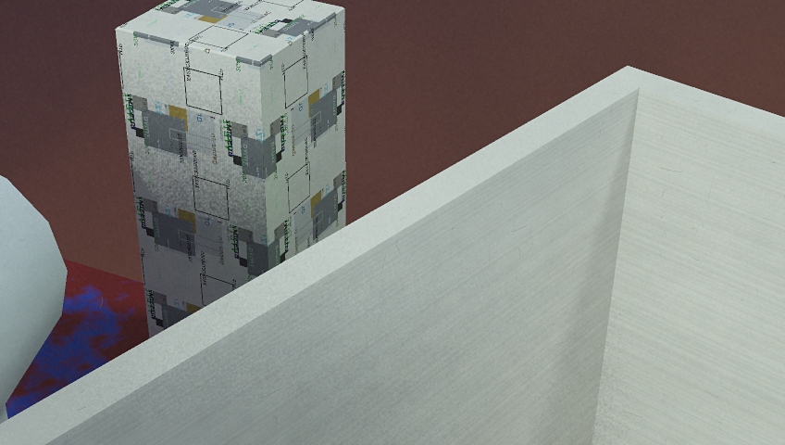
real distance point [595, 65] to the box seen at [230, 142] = 2.36 meters
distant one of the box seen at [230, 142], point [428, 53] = Point [428, 53]
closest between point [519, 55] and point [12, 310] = Point [12, 310]
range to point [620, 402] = 0.48 meters
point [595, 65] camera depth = 2.79 meters
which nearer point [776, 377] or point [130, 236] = Point [776, 377]
